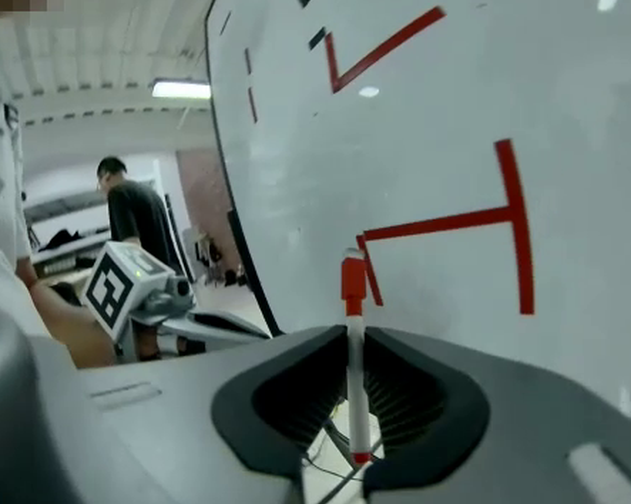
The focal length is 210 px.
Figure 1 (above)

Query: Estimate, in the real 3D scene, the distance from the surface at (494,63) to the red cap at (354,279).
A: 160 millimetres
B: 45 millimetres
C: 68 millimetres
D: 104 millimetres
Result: A
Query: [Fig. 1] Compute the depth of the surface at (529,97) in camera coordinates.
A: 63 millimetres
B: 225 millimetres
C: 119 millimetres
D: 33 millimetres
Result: A
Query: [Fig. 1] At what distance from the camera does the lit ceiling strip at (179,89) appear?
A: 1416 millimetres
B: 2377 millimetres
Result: A
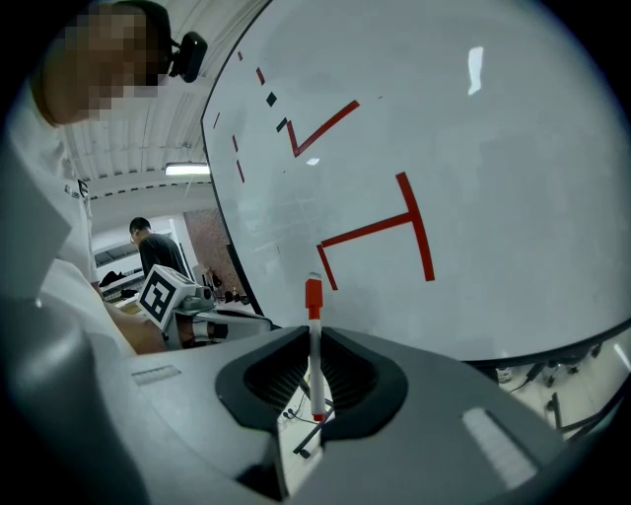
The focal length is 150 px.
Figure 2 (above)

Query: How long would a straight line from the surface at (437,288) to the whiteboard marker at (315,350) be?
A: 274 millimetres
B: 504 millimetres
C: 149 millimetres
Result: C
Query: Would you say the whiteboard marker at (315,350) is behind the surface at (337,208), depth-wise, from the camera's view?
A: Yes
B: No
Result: B
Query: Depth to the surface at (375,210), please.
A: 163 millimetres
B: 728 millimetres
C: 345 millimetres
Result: A
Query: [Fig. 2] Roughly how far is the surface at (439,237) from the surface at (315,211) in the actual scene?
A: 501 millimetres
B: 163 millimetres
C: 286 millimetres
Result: B
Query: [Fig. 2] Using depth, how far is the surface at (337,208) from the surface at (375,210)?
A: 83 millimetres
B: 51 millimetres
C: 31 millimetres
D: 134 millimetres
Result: B
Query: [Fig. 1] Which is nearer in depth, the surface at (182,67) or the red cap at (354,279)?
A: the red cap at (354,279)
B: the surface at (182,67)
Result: A
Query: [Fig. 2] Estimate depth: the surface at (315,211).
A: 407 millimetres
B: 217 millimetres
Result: B
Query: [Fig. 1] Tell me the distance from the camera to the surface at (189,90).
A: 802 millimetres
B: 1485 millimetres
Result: B
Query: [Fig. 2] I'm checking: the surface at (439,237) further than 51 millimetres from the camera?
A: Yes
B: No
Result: A
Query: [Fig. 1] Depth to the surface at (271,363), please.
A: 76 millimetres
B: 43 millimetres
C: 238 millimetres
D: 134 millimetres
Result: A
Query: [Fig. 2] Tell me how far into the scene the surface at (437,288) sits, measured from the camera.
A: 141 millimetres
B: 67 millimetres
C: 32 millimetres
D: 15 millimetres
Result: A
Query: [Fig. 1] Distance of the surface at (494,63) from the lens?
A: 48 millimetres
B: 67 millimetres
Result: B
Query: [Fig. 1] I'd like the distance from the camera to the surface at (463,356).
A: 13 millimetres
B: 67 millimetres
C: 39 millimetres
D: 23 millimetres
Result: B
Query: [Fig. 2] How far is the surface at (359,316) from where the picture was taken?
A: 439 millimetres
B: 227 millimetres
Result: B
